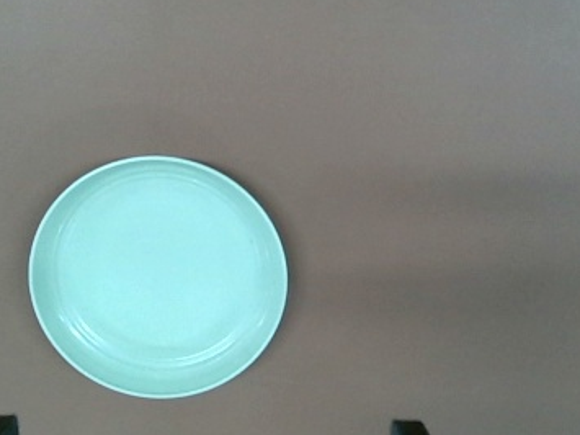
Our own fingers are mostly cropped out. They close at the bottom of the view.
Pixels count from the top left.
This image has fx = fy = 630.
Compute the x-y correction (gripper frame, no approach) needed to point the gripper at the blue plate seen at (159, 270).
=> Left: 2.4 in; down: 1.3 in
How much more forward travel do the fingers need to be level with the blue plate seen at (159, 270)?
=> 13.4 in
